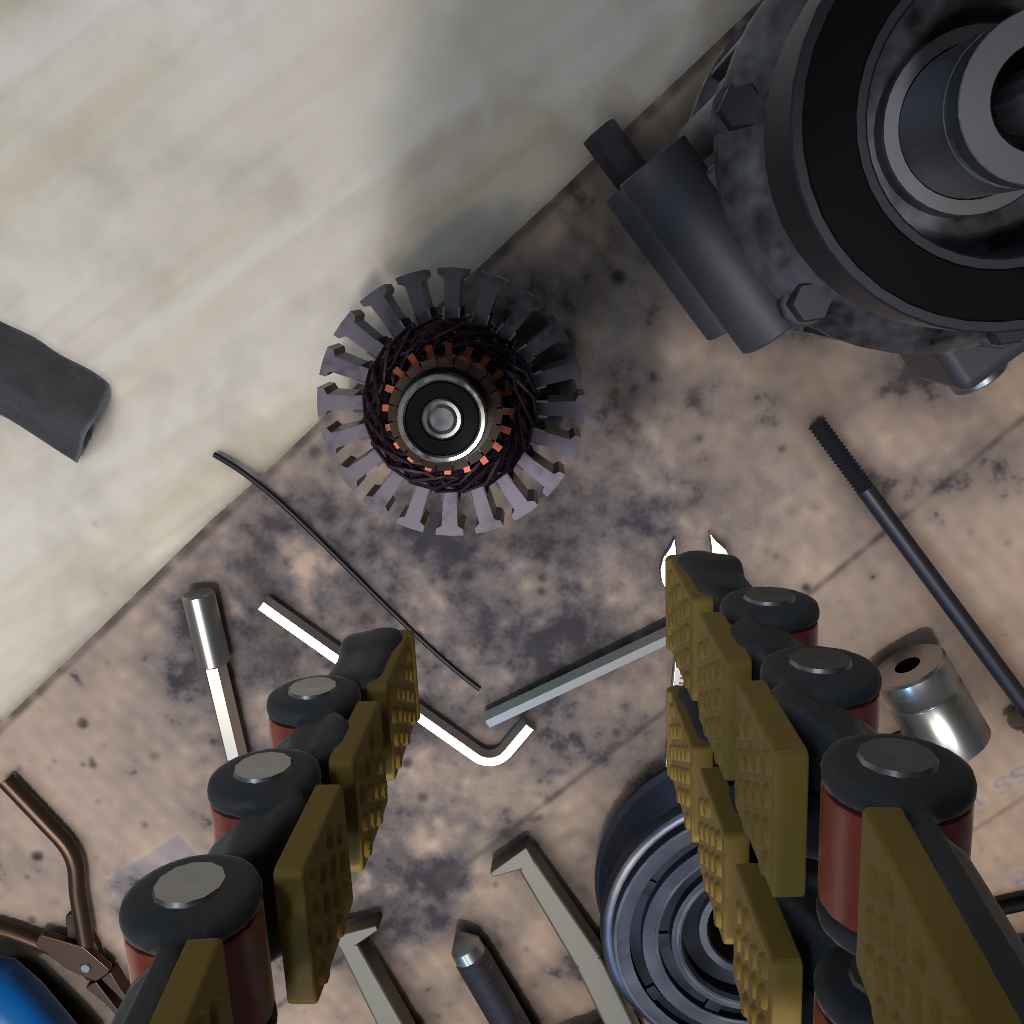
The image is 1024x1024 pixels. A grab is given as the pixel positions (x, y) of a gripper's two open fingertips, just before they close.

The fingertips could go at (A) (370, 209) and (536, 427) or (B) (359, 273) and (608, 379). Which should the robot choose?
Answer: B

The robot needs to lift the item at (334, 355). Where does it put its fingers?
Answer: [[371, 268], [406, 530]]

